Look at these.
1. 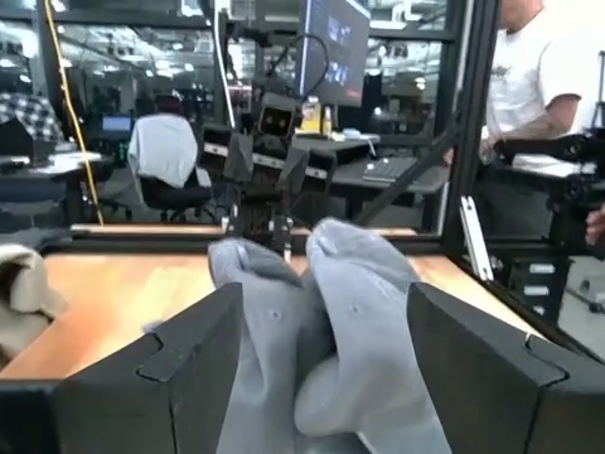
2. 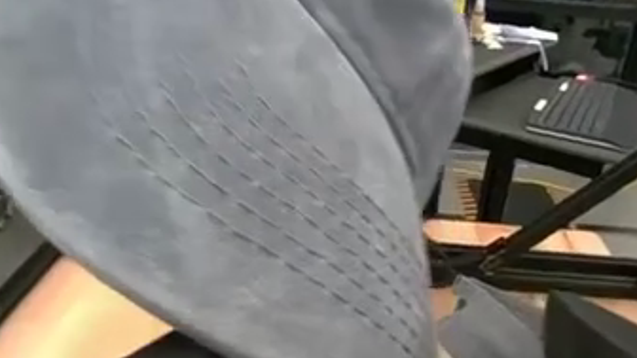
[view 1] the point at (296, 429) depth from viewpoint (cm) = 20.8
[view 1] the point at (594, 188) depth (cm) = 75.1
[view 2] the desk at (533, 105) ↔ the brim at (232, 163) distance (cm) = 123.2
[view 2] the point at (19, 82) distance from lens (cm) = 7.8
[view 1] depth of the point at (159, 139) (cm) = 309.7
